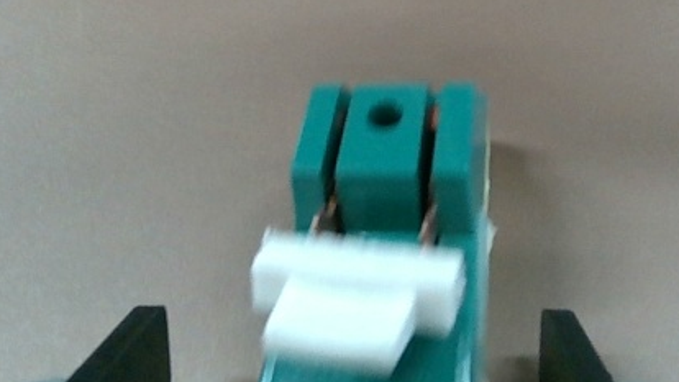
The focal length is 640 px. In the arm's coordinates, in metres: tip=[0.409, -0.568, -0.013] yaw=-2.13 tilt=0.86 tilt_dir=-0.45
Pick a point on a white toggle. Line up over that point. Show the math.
White toggle: at (353, 299)
Spot straight below the gripper: (353, 345)
Gap right in the image ≈ 0.010 m
Gap up in the image ≈ -0.013 m (measured in the arm's xy plane; from this camera angle, the point appears above the landing spot)
Image right, in the arm's axes = (cos(yaw), sin(yaw)) = (cos(-2.13), sin(-2.13)) = (-0.531, -0.848)
Image up, in the arm's axes = (-sin(yaw), cos(yaw)) = (0.848, -0.531)
Move = gap right × image right + gap up × image up = 0.010 × (-0.531, -0.848) + (-0.013) × (0.848, -0.531) = (-0.016, -0.002) m
Target = tip + move = (0.409, -0.568) + (-0.016, -0.002) = (0.393, -0.570) m
Distance to move = √((-0.016)² + (-0.002)²) = 0.016 m
Lined up before moving (within 0.02 m)? 0.016 < 0.02, so yes
